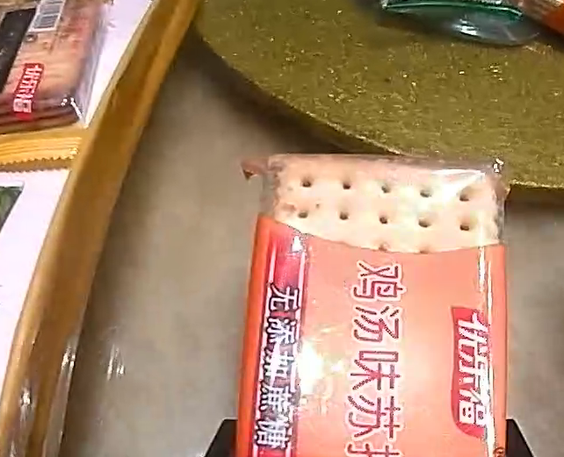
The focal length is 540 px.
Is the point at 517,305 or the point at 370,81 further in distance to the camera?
the point at 370,81

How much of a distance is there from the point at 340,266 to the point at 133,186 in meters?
0.13

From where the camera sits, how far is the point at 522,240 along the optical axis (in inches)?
8.51

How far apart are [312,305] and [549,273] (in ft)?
0.47

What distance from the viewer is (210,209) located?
212mm

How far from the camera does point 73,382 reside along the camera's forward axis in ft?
0.54

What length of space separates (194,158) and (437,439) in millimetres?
164

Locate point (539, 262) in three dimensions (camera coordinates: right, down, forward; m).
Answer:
(0.108, 0.013, 0.210)

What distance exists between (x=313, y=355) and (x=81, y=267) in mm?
66

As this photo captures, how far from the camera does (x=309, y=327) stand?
0.11m

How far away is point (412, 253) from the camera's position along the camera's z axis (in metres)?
0.11

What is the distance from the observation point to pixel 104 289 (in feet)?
0.61

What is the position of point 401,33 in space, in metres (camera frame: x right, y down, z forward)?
(0.059, -0.104, 0.268)

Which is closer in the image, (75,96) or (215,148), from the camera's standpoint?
(75,96)

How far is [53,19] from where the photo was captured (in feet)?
0.66

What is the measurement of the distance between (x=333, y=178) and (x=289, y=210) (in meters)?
0.01

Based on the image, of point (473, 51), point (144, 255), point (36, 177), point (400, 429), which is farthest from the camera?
point (473, 51)

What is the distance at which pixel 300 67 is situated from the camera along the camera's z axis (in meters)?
0.24

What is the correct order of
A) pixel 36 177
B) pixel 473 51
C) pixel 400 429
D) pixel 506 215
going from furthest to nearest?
1. pixel 473 51
2. pixel 506 215
3. pixel 36 177
4. pixel 400 429

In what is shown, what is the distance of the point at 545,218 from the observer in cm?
22.5

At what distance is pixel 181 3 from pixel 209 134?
59 mm

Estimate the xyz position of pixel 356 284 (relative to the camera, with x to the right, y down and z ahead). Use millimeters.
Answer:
(15, 12, 111)

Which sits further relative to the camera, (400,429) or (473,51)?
(473,51)
